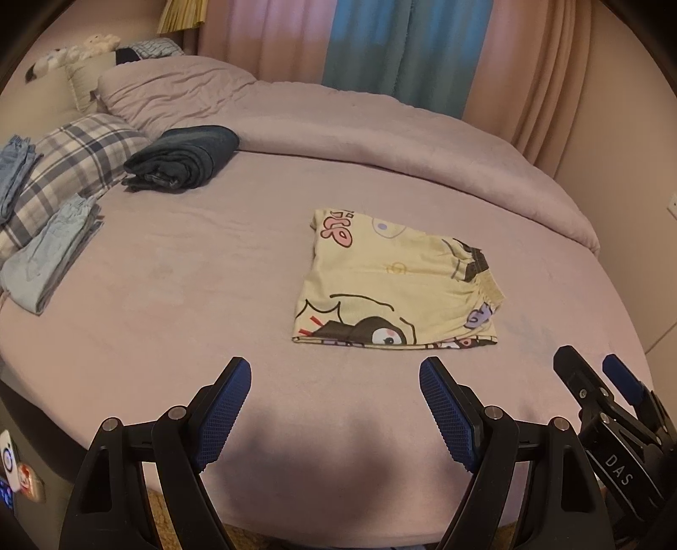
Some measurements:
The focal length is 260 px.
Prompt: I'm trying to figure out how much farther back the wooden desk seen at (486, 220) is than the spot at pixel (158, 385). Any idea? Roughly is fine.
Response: Not found

Prompt: Find the lilac bed and give the pixel.
Response: (212, 296)

